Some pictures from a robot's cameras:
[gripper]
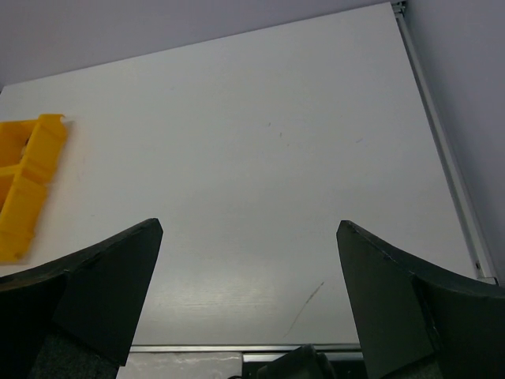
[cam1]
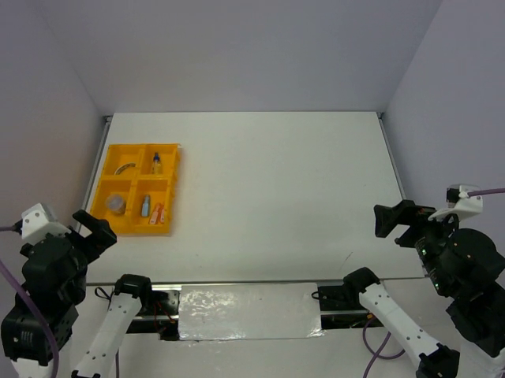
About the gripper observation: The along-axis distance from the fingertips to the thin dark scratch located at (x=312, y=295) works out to 3.8 inches.
